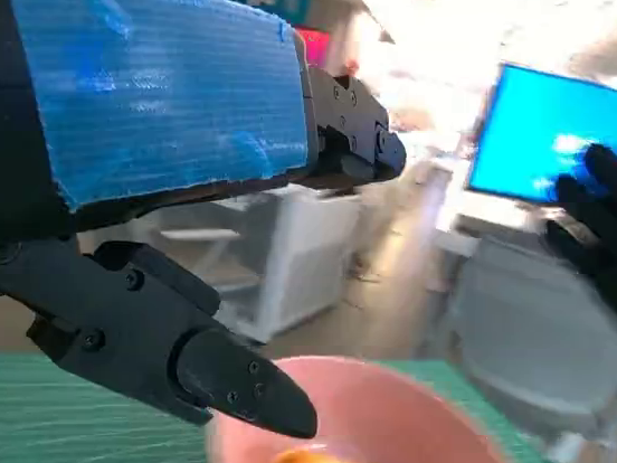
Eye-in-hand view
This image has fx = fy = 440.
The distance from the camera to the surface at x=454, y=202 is 1324 millimetres.
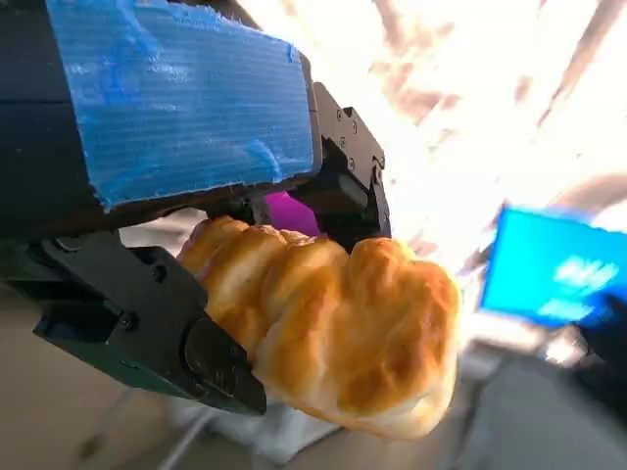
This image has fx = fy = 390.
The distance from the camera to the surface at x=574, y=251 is 1089 millimetres.
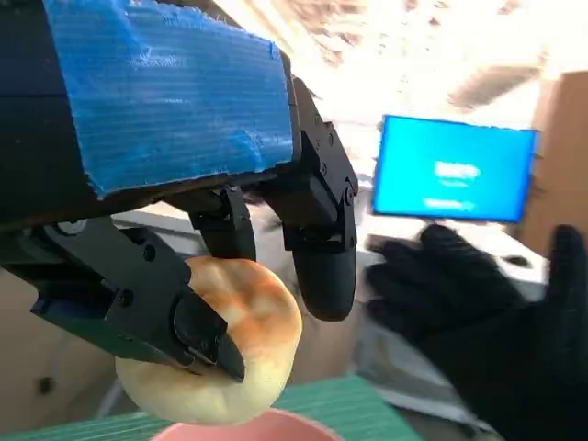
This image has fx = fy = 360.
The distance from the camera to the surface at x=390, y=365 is 1111 millimetres.
